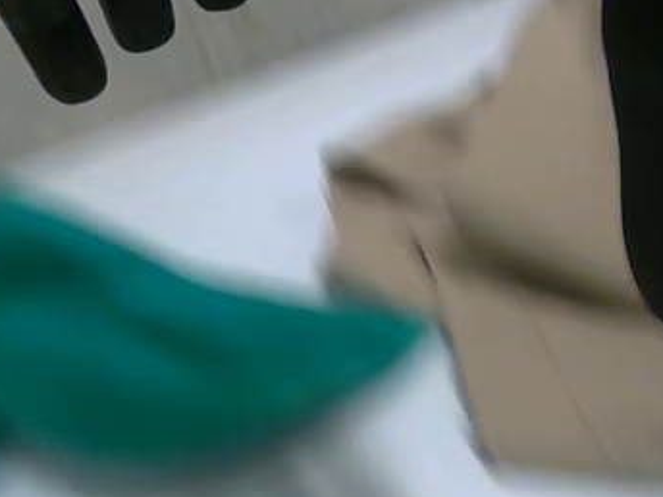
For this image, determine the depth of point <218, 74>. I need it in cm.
78.3 centimetres
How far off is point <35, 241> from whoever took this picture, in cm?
41.8 centimetres
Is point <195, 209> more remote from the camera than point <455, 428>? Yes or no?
yes
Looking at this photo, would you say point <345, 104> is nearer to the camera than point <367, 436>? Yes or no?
no
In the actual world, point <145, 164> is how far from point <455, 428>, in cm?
44.1 centimetres
